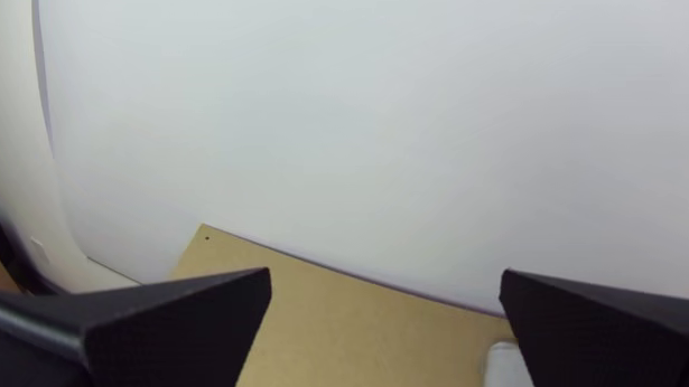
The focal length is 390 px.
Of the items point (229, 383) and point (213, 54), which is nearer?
point (229, 383)

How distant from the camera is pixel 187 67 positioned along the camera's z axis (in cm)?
46.7

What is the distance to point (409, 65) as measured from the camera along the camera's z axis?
1.377ft

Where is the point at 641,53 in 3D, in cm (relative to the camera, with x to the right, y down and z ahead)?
(34.9, -16.7, 33.7)

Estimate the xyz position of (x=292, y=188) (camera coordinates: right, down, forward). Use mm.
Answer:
(-77, -7, 576)

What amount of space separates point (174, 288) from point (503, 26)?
41.1cm

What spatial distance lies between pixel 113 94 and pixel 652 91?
76.7cm

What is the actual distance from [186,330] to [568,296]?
3.03 inches

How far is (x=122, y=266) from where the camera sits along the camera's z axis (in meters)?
0.850

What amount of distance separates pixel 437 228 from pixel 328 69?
0.296 meters

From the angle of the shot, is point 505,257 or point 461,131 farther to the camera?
point 505,257

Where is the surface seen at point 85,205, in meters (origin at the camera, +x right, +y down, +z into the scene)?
(-0.577, 0.031, 0.719)

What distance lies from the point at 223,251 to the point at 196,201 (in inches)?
3.78

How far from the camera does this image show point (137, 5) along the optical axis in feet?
1.359

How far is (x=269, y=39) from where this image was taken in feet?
1.401

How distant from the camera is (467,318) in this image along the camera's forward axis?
669mm

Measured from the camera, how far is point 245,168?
1.860 ft

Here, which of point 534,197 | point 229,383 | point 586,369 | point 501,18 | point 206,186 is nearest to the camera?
point 586,369

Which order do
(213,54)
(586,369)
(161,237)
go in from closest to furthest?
(586,369)
(213,54)
(161,237)

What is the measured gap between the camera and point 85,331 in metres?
0.042

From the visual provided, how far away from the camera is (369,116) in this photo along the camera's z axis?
47.5 cm

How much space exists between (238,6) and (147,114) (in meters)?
0.238

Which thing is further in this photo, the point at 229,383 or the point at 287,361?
the point at 287,361
